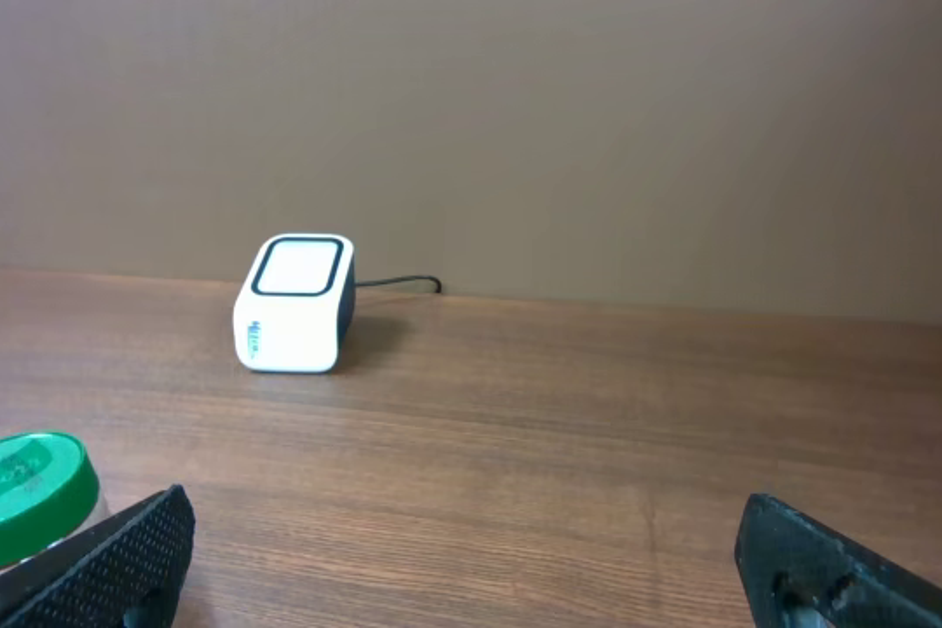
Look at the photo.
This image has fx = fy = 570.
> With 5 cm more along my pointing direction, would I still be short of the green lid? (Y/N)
Y
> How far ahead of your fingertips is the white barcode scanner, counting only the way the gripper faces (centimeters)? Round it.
37
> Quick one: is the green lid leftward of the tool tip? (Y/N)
Y
